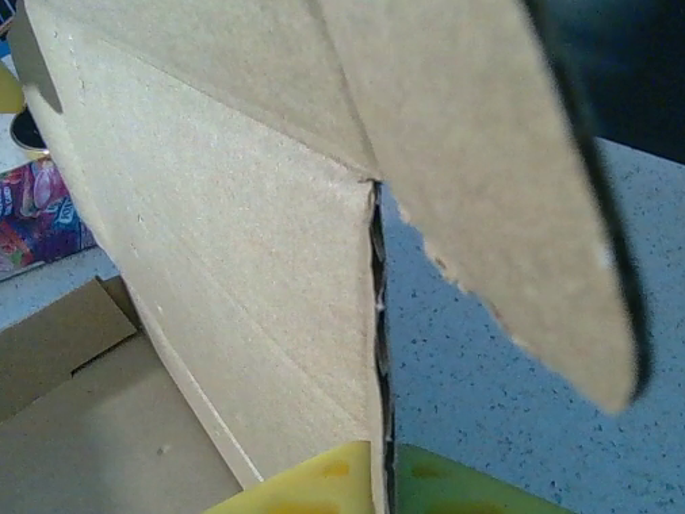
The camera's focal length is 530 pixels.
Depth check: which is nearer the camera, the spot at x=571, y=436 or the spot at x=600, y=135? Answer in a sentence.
Pretty sure it's the spot at x=571, y=436.
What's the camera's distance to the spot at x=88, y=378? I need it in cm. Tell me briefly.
About 35.0 cm.
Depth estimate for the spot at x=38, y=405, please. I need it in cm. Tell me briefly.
Somewhere near 34.2 cm.
